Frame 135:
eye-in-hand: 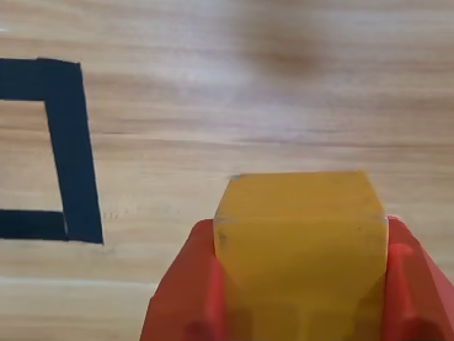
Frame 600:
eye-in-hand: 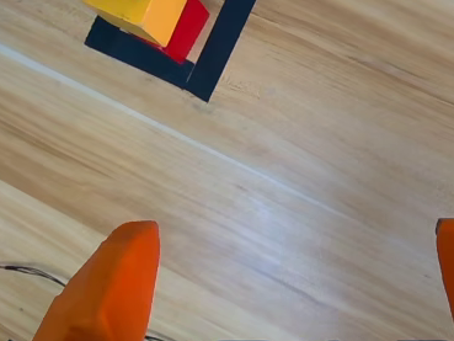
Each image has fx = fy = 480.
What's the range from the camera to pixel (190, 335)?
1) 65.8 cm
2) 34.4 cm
2)
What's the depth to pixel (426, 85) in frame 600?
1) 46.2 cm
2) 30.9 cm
2)
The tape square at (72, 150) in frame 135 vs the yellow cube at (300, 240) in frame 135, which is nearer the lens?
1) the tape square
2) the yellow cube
2)
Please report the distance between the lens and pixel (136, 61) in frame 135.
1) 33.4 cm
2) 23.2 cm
2)
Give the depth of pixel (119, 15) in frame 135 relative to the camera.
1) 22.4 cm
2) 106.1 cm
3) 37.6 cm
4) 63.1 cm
1)
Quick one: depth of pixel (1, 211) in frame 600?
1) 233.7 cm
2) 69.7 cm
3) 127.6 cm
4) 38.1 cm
4)
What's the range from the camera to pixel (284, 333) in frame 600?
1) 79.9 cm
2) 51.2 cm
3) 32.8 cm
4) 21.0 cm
3)
